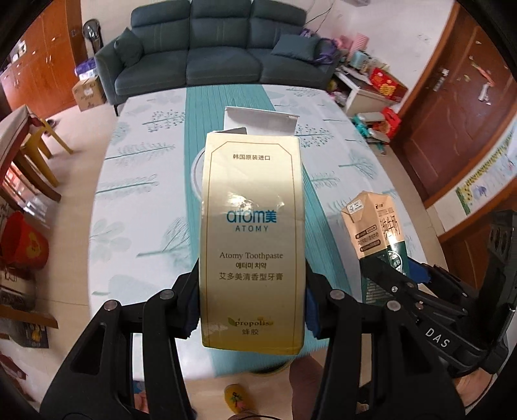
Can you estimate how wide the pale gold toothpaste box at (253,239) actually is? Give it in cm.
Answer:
5.2 centimeters.
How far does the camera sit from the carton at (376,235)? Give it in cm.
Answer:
17.4 centimeters.
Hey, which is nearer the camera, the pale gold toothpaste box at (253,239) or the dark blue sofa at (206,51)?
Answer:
The pale gold toothpaste box.
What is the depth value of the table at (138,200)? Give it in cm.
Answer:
32.1 centimeters.
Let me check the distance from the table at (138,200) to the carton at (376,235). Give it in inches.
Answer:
14.5 inches.
